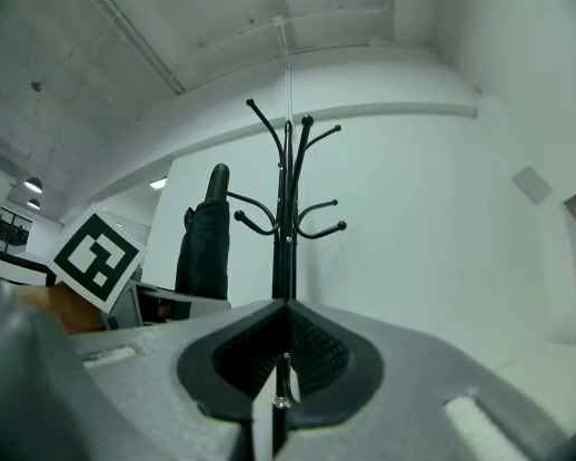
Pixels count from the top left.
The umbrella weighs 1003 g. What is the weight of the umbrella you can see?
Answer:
1003 g
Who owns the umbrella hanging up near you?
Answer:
I can't tell who owns it from what I see.
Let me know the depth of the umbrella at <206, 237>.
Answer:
Roughly 7.8 inches from the viewpoint.
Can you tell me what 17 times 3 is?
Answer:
It's 51
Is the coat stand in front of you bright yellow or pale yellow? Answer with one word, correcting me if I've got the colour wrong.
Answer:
Black
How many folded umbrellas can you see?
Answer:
There is one folded umbrella.
